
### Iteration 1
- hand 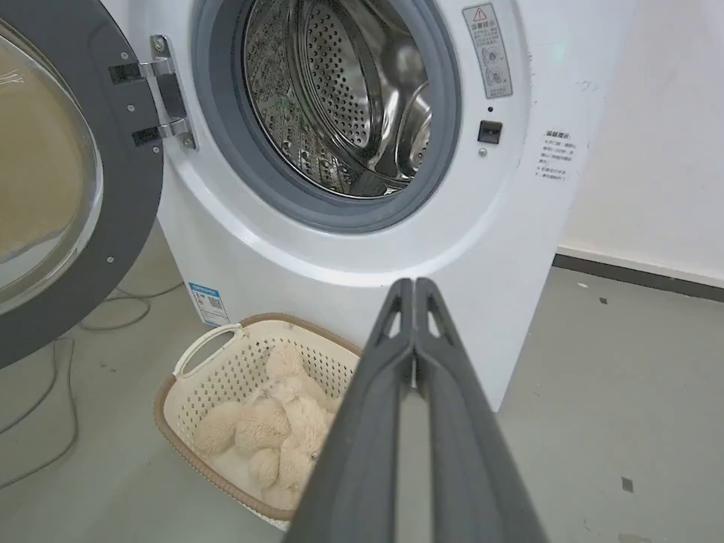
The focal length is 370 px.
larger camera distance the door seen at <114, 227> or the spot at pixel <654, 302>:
the spot at pixel <654, 302>
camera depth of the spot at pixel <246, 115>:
55 centimeters
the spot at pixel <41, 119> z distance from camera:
40 centimeters
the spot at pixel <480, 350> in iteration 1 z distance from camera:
53 centimeters
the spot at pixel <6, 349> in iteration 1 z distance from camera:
43 centimeters

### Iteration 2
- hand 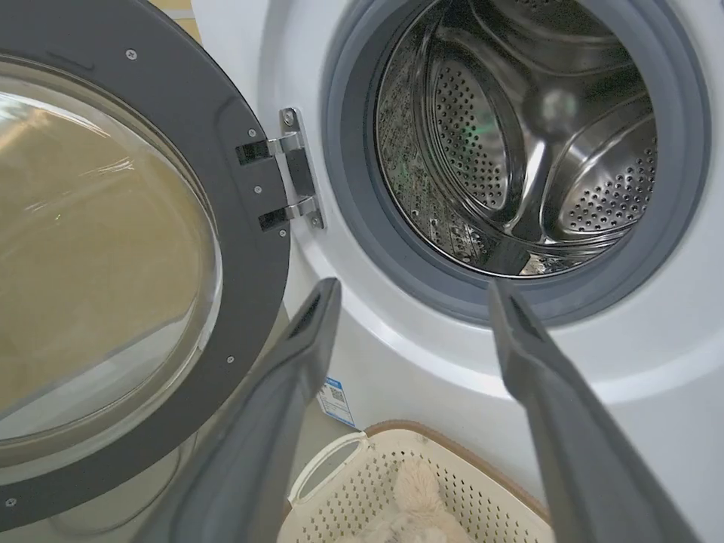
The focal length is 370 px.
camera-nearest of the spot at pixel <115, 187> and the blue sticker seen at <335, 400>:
the spot at pixel <115, 187>
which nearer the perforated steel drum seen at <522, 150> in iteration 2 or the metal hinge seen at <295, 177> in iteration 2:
the metal hinge

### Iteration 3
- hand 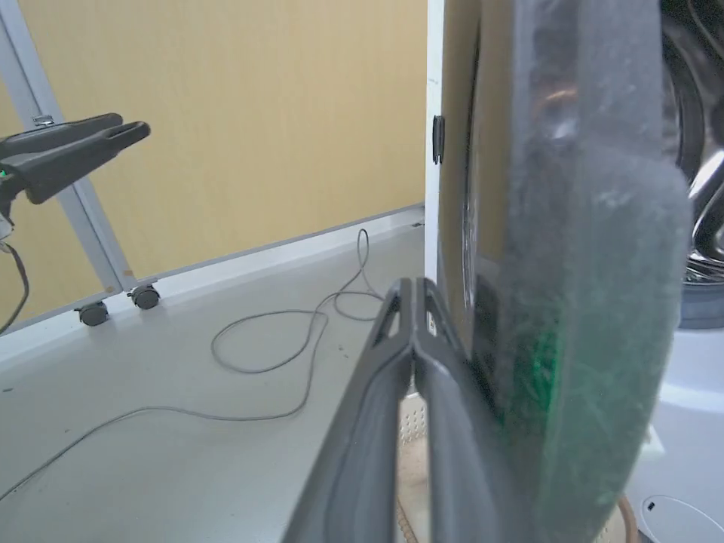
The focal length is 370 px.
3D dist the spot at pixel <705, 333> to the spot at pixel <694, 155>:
42 centimeters
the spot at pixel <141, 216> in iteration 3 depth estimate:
95 centimeters
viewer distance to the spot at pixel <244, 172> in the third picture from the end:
54 centimeters

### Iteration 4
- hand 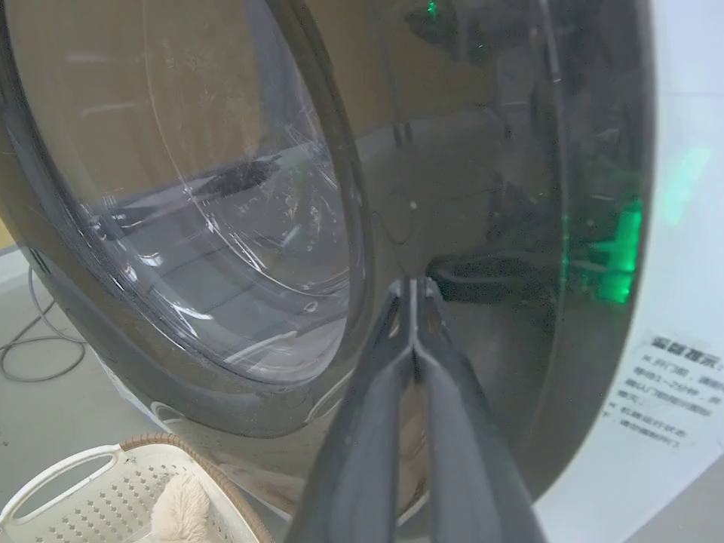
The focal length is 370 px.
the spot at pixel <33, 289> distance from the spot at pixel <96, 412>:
43 centimeters
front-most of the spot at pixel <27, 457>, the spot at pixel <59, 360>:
the spot at pixel <27, 457>
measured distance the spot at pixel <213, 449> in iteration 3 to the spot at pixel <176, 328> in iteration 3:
40 centimeters
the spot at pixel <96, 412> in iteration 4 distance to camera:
64 centimeters
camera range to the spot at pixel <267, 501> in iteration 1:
49 centimeters
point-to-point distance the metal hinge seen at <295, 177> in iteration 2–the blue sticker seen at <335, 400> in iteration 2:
39 centimeters
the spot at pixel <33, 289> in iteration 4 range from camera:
88 centimeters
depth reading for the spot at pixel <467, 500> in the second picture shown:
46 centimeters
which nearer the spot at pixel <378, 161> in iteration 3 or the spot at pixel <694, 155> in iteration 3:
the spot at pixel <694, 155> in iteration 3
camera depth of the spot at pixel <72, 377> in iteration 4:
69 centimeters
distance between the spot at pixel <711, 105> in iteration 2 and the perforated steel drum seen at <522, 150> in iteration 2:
45 centimeters
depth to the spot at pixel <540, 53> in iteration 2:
54 centimeters
